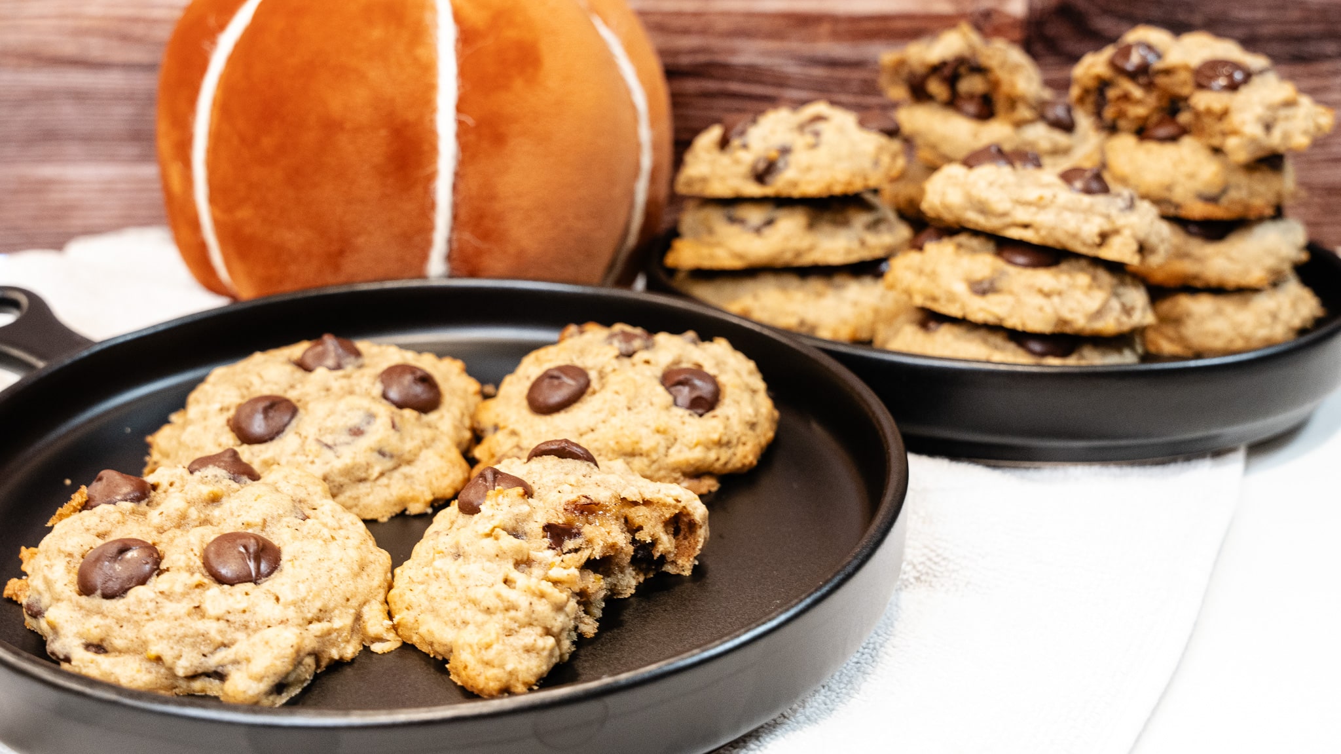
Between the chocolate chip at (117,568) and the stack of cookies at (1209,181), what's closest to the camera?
chocolate chip
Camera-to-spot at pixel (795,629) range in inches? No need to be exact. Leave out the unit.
11
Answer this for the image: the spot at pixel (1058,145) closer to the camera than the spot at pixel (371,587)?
Nope.
